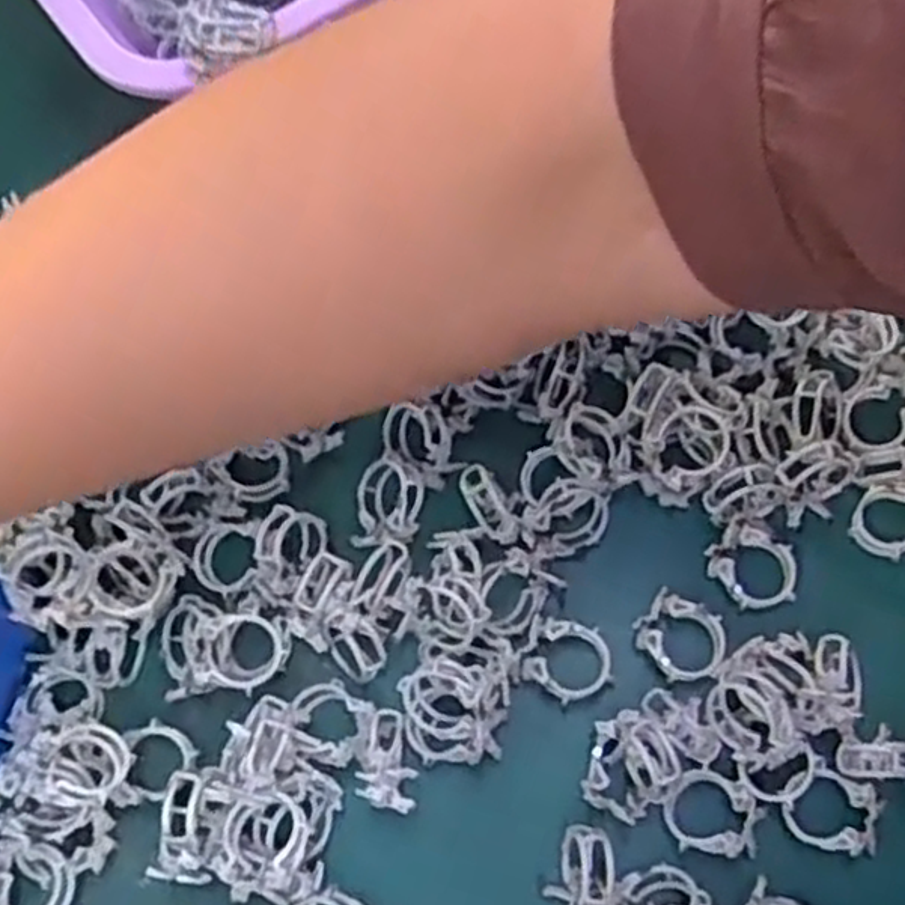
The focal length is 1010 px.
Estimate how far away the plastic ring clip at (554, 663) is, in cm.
33.8
